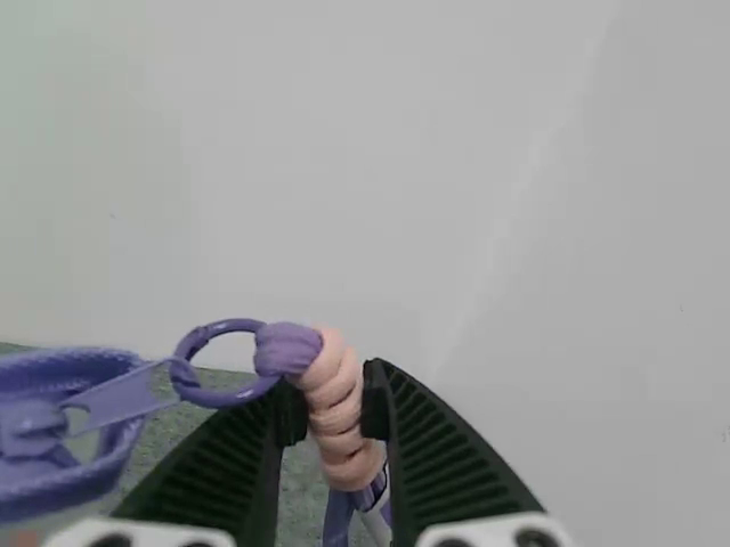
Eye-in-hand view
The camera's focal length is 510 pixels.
- Length of the straight line joining the spot at (286, 484) and the spot at (679, 489)? (Unit: meters)
= 0.329
- Length of the straight line joining the spot at (526, 318) and the spot at (42, 282)? (Unit: meters)
= 0.469
- Length of the straight line joining the spot at (635, 399) and the spot at (526, 237)? (Unit: meters)
= 0.203
- What's the distance to the spot at (42, 282) from the camera position? (Unit: meters)
= 0.436
- Depth reading at the spot at (526, 237)? (Unit: meters)
= 0.584
- Check which of the spot at (635, 399) and the spot at (526, 318) is farther from the camera.
= spot at (526, 318)
- In this picture, how far from the camera is the spot at (679, 489)? (Unit: meters)
= 0.435
